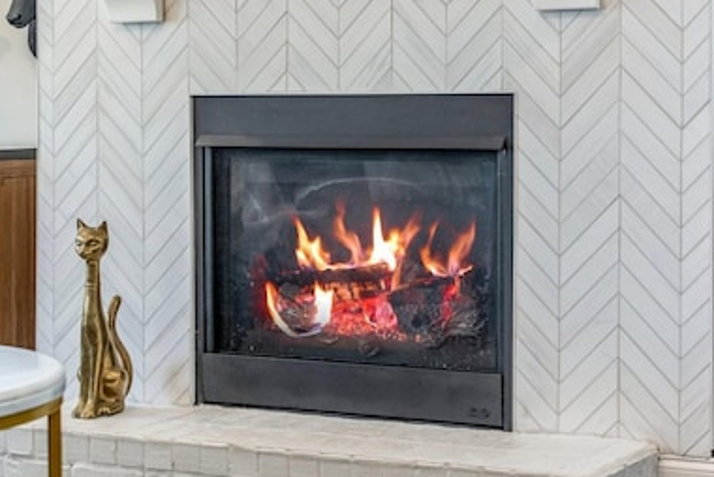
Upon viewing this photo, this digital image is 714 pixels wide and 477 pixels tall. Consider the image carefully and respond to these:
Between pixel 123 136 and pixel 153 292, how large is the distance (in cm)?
38

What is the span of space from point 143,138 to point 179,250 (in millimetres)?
287

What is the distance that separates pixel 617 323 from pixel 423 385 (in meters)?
0.47

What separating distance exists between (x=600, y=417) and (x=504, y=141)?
630 mm

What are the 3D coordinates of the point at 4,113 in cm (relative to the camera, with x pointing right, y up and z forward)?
(-101, 36, 487)

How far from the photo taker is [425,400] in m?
3.80

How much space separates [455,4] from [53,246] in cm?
120

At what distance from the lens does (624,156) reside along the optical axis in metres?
3.57

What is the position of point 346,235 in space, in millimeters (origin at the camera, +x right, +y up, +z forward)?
(-24, 7, 3903)

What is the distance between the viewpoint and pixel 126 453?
12.3ft

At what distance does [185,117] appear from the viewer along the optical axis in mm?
4029

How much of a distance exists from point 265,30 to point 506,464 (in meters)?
1.19

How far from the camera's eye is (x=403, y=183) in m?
3.83

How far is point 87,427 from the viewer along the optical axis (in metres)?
3.84

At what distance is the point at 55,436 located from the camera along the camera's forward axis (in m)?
2.59

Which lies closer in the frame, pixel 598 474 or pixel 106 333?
pixel 598 474

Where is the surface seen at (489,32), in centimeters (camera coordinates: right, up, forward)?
(29, 45, 368)

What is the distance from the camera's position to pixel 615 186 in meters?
3.58

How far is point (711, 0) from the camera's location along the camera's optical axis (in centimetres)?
347
